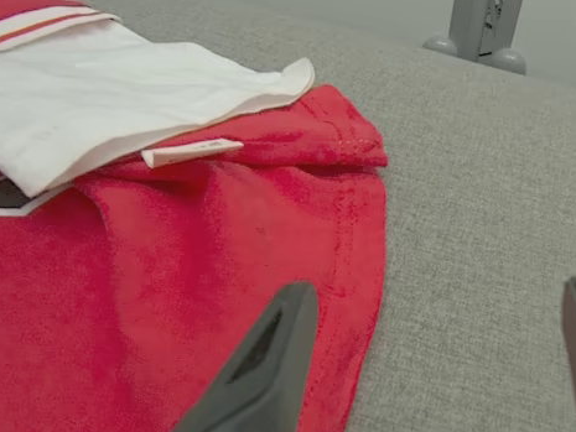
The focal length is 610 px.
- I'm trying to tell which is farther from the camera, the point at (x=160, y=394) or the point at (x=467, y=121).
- the point at (x=467, y=121)
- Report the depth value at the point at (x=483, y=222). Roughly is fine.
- roughly 22 cm
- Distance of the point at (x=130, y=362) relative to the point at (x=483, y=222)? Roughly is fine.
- roughly 13 cm
